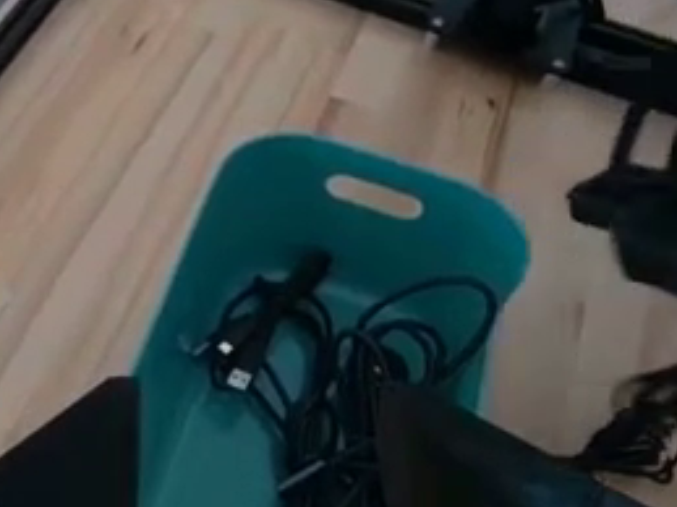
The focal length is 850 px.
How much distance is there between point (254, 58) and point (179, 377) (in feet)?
1.054

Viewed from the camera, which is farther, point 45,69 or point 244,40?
point 244,40

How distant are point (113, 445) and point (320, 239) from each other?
50.7cm

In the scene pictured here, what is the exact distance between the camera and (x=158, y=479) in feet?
1.645

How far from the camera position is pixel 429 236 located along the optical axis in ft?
1.836

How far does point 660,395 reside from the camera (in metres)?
0.623

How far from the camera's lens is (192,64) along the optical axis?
0.714 metres

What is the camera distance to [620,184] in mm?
531

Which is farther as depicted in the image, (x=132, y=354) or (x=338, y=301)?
(x=338, y=301)

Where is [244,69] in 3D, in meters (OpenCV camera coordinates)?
(-0.082, -0.157, 0.723)

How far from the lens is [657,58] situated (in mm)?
808

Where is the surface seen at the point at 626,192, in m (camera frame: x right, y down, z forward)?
(0.160, -0.034, 0.516)

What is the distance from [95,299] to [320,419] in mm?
173

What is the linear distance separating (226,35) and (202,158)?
144mm

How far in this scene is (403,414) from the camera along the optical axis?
10.1 cm

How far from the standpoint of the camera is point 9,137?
627mm

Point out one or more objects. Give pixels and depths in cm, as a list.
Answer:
- bin (254, 231): 57.0 cm

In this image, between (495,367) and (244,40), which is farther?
(244,40)
